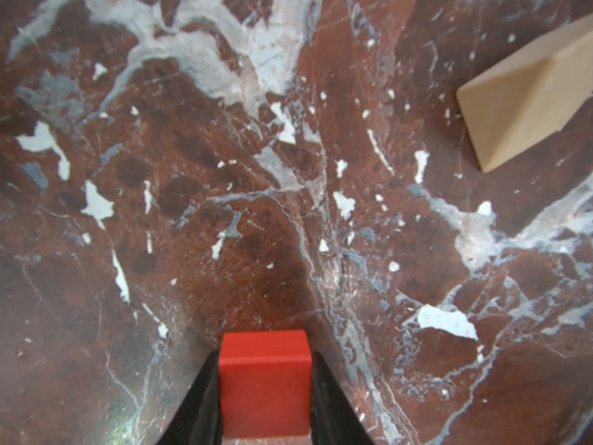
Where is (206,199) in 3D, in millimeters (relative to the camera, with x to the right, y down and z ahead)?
(-31, -7, 82)

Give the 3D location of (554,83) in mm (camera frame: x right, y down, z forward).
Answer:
(62, -32, 69)

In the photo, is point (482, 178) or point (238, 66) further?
point (482, 178)

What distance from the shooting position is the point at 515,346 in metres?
0.114

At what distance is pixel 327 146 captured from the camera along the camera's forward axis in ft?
0.280

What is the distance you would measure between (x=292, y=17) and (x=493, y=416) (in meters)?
0.167

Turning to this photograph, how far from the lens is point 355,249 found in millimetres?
94

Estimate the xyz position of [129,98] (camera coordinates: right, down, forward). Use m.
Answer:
(-0.051, -0.035, 0.073)

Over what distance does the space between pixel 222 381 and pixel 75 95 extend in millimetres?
94

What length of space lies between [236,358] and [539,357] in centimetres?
12.5

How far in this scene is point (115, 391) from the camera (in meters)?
0.091

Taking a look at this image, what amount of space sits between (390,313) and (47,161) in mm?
128

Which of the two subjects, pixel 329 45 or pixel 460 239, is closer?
pixel 329 45

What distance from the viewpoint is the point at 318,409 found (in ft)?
0.250

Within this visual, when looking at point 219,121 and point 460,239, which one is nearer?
point 219,121

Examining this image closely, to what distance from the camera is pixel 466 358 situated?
112 mm

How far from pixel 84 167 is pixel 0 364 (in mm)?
78

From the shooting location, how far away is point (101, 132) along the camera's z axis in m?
0.073

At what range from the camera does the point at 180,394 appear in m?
0.096

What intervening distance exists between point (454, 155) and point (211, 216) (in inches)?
3.34

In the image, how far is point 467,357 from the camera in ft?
0.366
